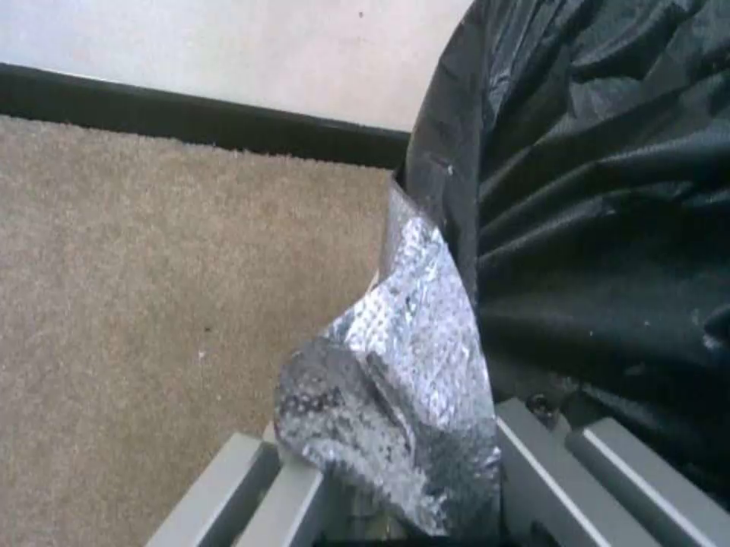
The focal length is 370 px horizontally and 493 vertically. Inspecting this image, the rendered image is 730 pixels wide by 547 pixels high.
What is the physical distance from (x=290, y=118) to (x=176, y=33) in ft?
0.471

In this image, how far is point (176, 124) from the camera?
465mm

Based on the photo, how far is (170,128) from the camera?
1.538 feet

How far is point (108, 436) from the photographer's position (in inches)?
13.63

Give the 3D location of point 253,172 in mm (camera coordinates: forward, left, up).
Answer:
(495, 149, 103)

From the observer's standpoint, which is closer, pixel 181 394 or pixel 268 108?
pixel 181 394

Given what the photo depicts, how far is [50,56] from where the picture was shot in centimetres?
39.8

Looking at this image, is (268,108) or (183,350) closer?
(183,350)

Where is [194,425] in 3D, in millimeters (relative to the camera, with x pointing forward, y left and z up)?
(368, 170, -112)

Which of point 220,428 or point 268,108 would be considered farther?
point 268,108

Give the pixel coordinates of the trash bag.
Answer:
[601,228]

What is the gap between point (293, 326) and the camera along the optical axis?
0.434m

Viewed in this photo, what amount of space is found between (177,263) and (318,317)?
16.8 centimetres

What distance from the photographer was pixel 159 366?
38.0cm

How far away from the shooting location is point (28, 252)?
38.7 centimetres

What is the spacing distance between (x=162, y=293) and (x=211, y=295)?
0.050 m

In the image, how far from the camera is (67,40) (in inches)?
15.31

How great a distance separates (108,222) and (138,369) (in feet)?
0.463
